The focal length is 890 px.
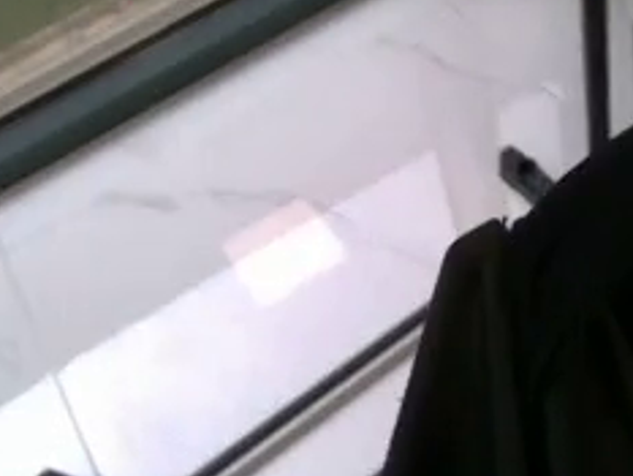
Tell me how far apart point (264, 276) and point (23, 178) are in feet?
1.587

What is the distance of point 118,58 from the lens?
4.921 feet

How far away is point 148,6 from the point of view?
148.8 cm

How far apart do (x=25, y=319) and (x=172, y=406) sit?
291mm

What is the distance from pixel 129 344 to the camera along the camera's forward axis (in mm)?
1244

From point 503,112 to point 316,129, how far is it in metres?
0.288

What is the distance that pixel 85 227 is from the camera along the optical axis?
1394mm

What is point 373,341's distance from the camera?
1123mm

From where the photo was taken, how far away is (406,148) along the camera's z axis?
1311 mm

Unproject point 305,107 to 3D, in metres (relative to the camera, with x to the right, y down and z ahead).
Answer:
(-0.011, -0.203, 1.415)

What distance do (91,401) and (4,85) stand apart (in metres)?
0.551

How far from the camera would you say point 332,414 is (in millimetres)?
1091

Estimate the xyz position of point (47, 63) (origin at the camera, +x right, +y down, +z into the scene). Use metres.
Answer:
(-0.414, -0.271, 1.470)

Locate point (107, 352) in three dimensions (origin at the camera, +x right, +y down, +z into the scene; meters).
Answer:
(-0.278, 0.157, 1.245)

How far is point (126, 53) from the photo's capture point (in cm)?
150.4

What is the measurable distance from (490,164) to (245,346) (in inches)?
16.68

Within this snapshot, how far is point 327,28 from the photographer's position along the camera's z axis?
1506 millimetres

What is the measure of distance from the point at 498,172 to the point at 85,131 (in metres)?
0.672
